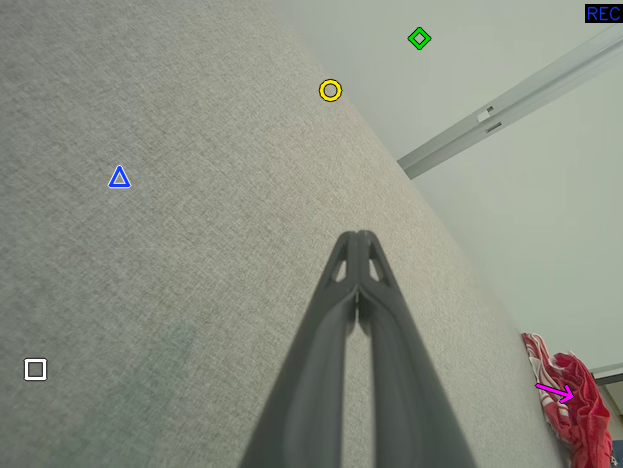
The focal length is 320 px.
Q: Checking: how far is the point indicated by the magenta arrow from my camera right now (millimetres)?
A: ~405 millimeters
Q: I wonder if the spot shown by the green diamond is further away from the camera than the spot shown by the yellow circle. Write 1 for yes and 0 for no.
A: 1
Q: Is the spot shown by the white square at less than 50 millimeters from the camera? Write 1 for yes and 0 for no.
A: 0
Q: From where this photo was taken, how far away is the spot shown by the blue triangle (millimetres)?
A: ~147 millimeters
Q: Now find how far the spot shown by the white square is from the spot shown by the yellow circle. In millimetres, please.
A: ~329 millimeters
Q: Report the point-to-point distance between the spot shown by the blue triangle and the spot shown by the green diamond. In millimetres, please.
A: ~611 millimeters
